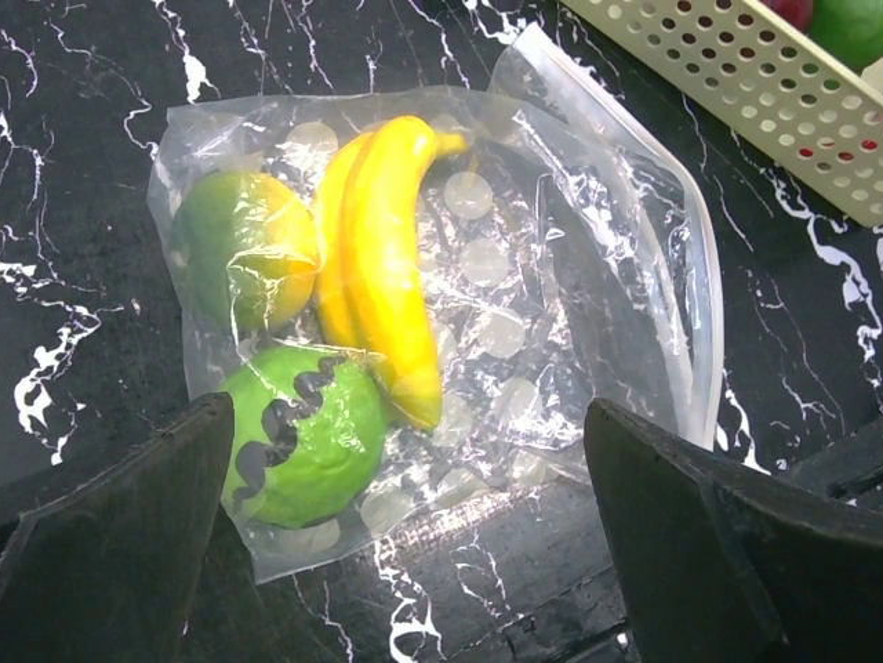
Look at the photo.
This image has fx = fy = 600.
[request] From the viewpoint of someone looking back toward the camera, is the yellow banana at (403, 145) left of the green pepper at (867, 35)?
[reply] no
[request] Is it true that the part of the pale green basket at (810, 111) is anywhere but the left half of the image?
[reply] yes
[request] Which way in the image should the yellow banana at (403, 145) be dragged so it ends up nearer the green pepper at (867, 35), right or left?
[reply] right
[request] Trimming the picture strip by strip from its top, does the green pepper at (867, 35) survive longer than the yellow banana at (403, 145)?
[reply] no
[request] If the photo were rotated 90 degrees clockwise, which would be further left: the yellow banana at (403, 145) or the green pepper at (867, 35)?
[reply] the yellow banana
